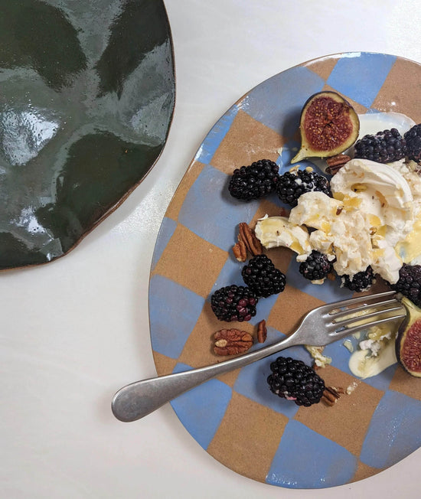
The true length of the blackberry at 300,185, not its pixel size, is 32 mm.
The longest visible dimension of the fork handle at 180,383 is 117 mm.
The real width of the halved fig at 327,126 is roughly 37 mm.
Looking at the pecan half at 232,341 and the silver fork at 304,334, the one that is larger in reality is the silver fork.
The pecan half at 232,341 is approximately 15 mm in width.
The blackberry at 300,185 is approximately 21 mm in width.
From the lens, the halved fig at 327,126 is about 404 mm away.
